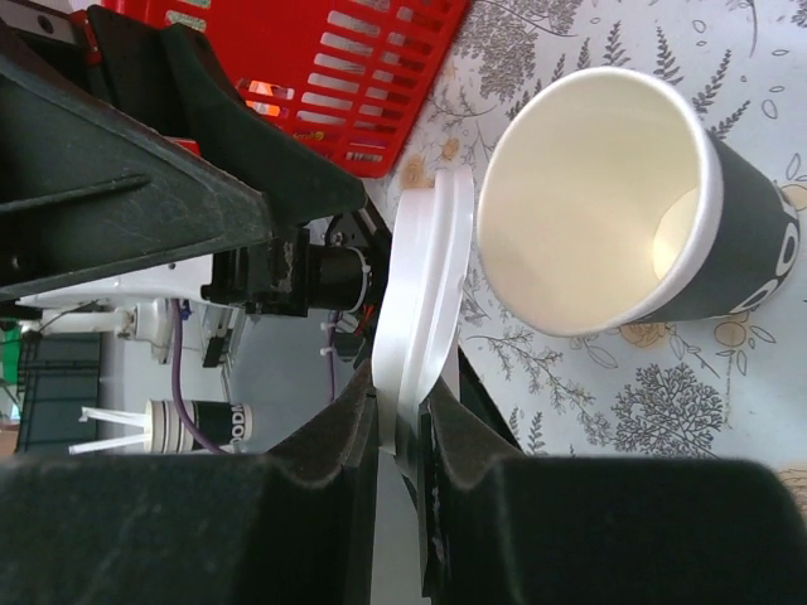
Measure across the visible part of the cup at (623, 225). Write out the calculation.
True size ≈ 7.6 cm
Edges: (530, 323), (711, 135)
Size in the image = √((711 − 530)² + (323 − 135)²) = 261 px
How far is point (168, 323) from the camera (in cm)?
135.6
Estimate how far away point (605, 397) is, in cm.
26.8
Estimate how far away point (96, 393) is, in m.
2.455
